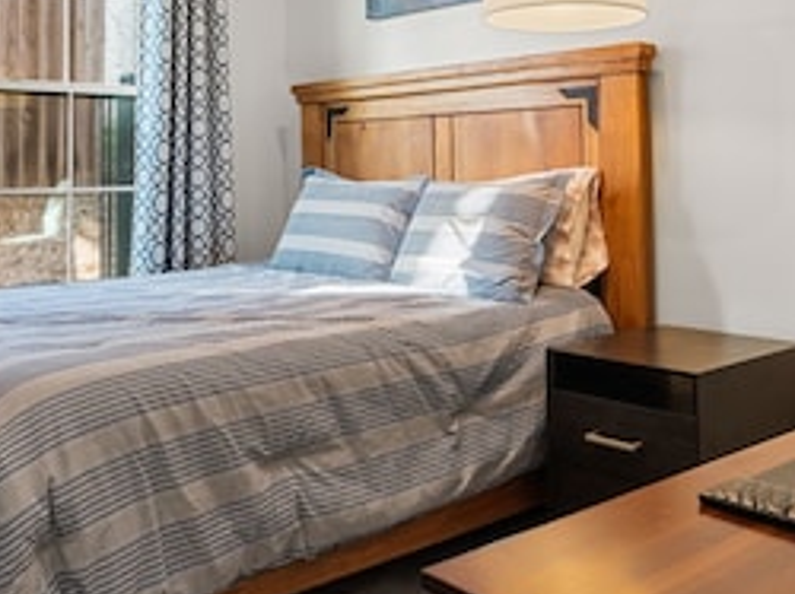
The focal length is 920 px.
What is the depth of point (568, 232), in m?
2.793
